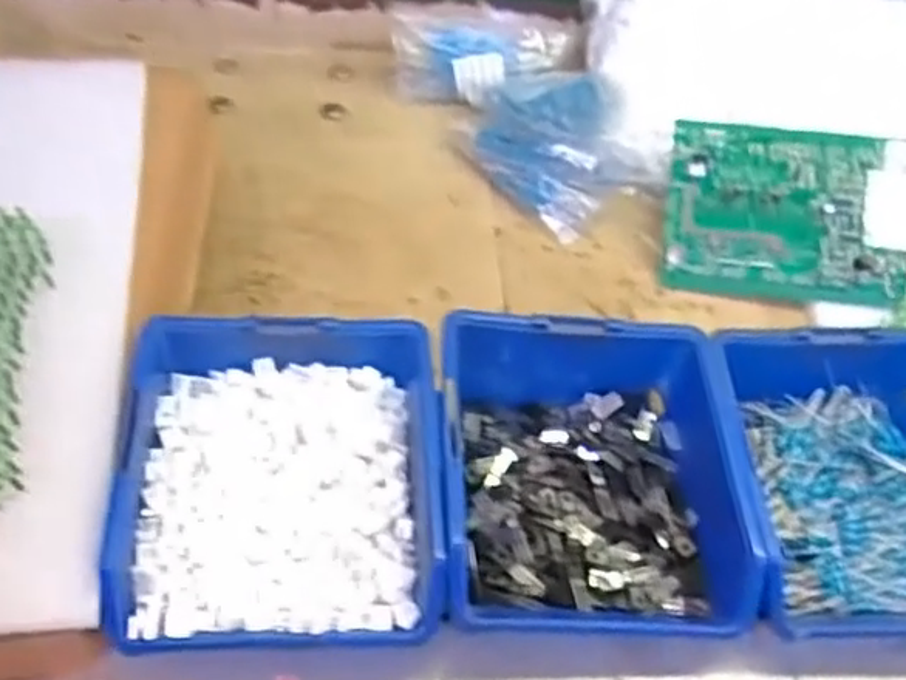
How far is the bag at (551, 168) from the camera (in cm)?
54.6
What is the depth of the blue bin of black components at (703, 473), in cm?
38.9
